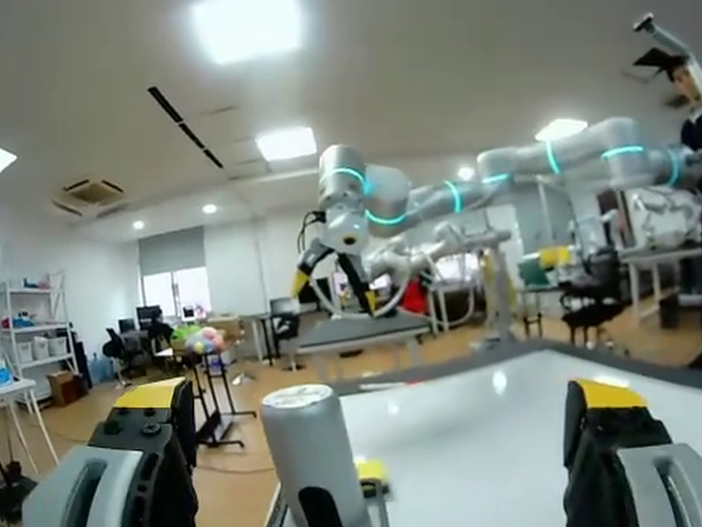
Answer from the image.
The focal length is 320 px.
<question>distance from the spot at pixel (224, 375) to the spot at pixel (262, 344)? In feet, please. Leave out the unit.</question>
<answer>7.5</answer>
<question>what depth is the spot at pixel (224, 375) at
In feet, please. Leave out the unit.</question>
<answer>8.7</answer>
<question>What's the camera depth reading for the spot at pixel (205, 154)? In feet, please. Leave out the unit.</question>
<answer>10.0</answer>
